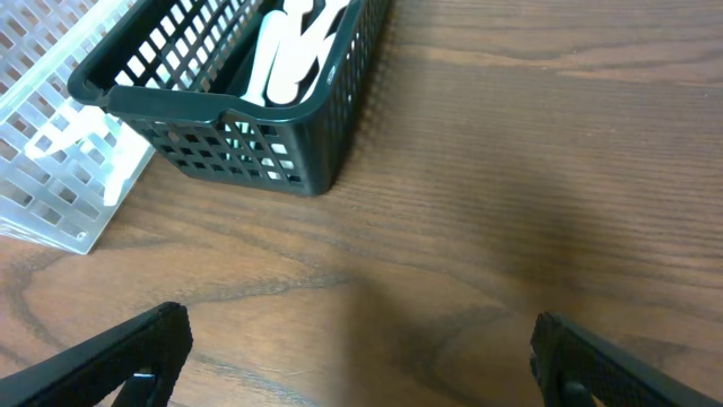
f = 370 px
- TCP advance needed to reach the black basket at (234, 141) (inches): 4
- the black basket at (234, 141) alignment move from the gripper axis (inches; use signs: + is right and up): -2, 1
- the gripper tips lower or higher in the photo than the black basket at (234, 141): lower
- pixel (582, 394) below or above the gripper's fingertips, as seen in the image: below
